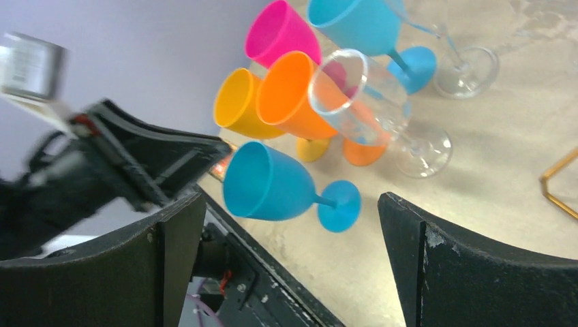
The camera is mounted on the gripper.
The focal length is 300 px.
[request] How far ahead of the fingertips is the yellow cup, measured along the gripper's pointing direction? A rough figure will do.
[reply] 20 centimeters
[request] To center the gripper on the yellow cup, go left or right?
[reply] left
